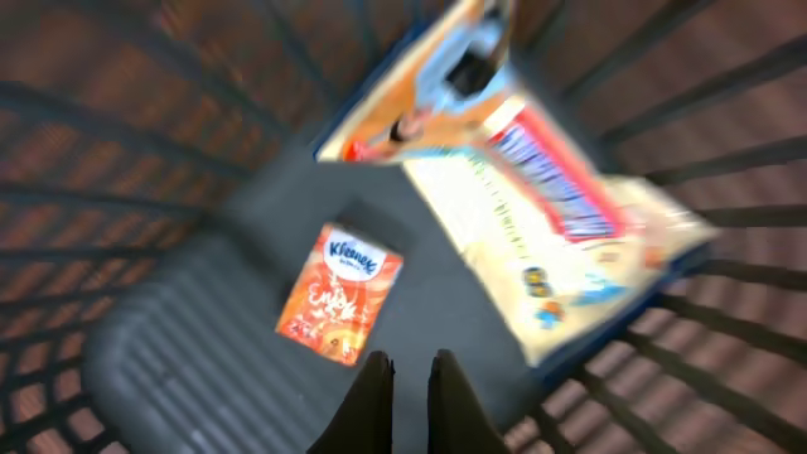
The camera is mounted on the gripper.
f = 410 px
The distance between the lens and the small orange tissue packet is 24.2 cm.
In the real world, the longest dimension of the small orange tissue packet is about 7.4 cm.
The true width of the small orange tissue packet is 5.1 cm.
